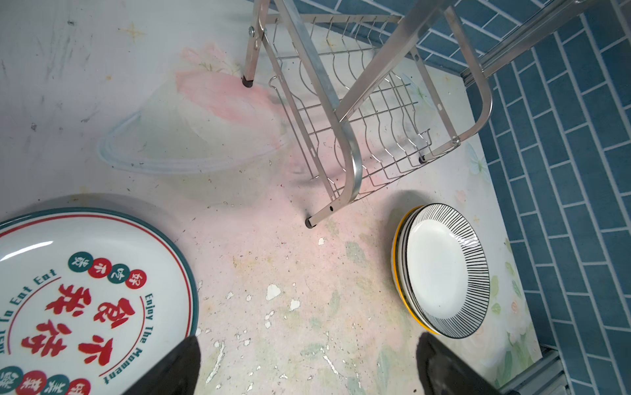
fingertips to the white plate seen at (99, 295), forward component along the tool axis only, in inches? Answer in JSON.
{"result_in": 3.8}

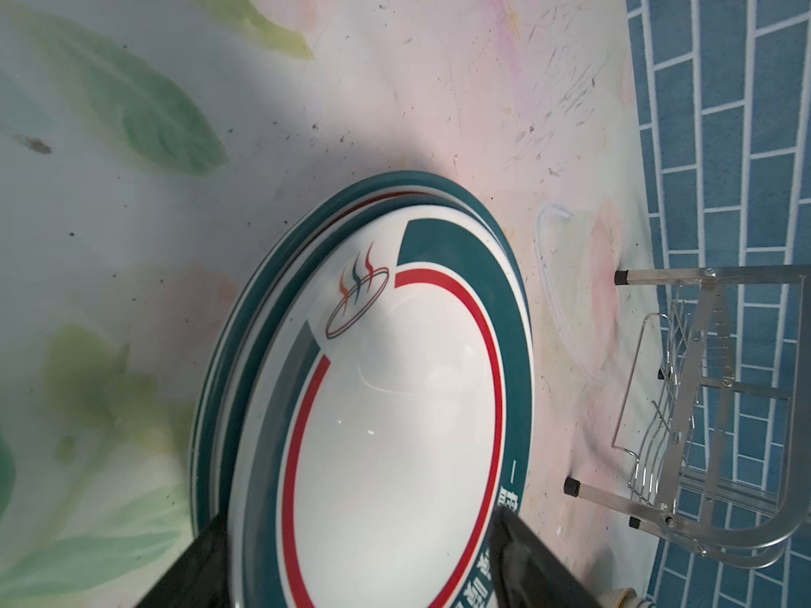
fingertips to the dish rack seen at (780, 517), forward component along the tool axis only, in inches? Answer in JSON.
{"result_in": 4.2}

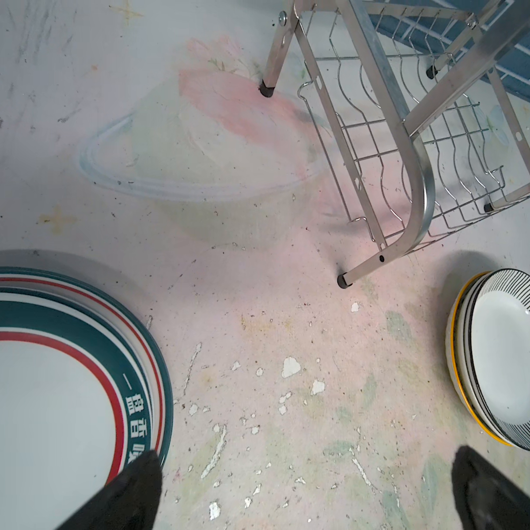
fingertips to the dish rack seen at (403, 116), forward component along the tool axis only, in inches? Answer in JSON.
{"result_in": 6.5}

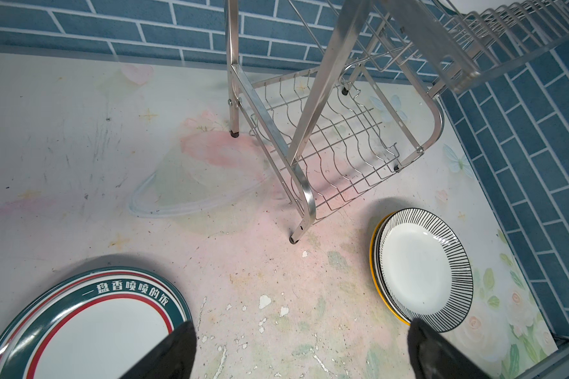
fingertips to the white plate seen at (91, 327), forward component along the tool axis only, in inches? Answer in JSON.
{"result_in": 4.4}

